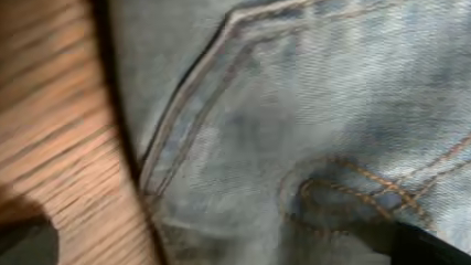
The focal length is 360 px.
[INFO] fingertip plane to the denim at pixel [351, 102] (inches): 1.1
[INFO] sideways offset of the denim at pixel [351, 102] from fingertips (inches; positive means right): 1.5
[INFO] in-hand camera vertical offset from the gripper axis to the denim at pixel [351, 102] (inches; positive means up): 1.1
